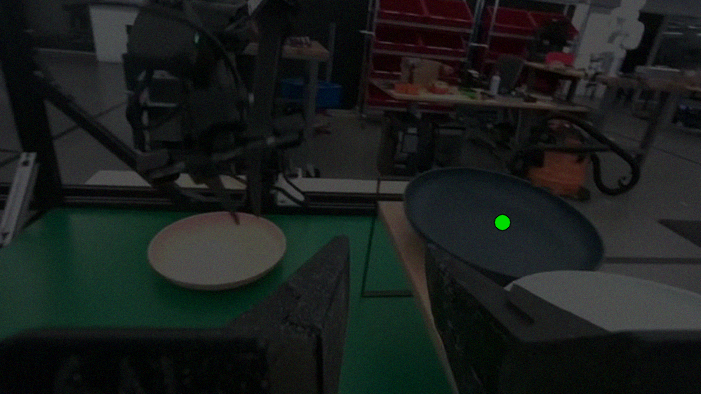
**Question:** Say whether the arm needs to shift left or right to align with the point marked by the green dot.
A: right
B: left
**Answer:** A

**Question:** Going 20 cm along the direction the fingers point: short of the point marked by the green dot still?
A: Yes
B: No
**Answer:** A

